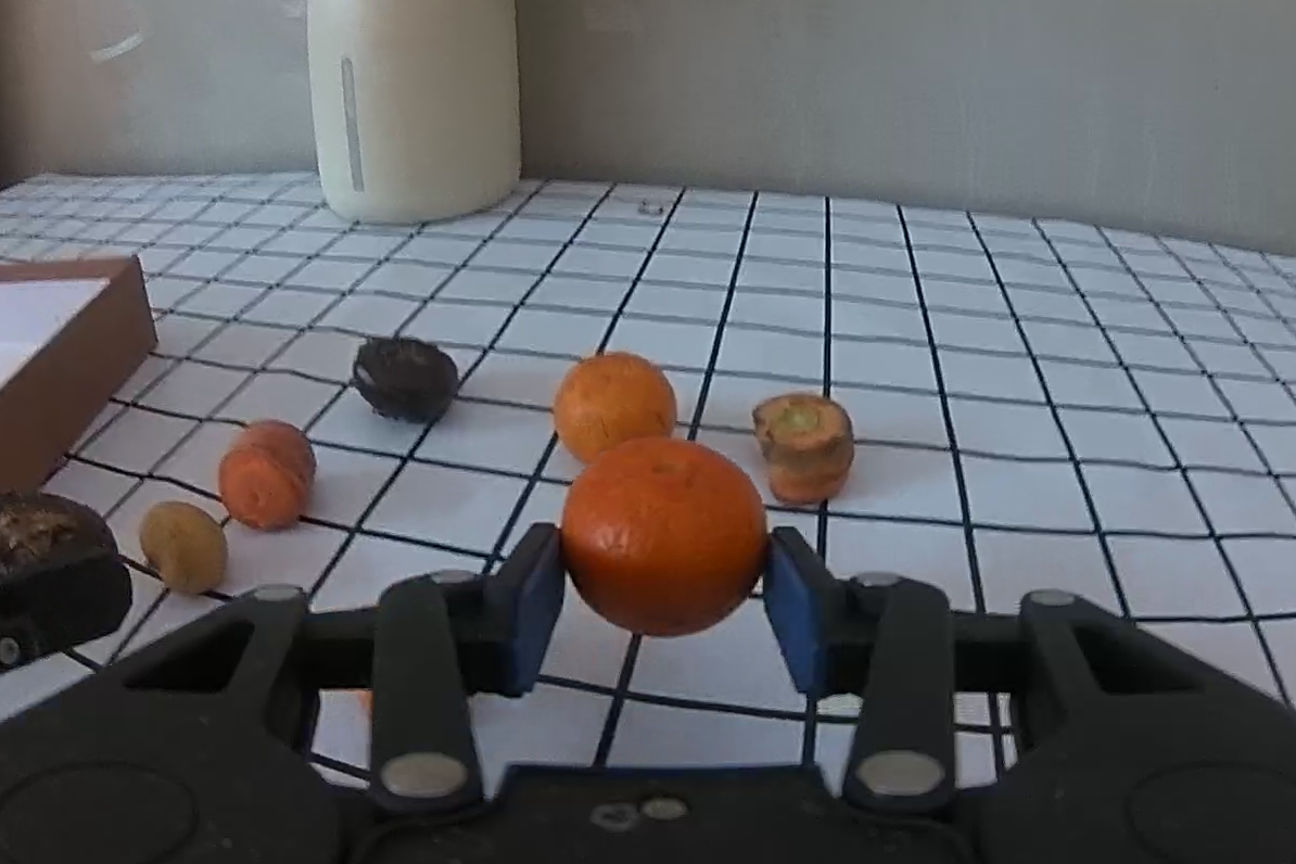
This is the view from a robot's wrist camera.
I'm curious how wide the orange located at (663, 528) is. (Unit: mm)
~36 millimeters
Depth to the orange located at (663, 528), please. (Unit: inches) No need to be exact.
~5 inches
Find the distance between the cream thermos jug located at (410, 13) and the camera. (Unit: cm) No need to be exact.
~41 centimeters
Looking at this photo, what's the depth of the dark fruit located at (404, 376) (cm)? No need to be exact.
~28 centimeters
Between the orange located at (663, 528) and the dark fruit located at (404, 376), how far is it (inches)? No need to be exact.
~7 inches
